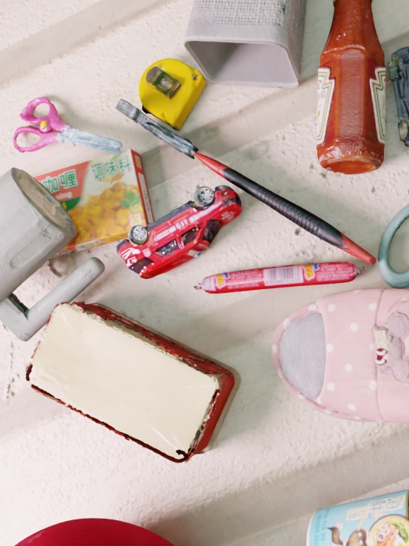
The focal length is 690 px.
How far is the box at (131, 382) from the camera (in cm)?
60.6
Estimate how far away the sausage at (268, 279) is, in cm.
62.0
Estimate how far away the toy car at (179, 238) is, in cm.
62.5
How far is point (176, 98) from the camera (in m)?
0.638
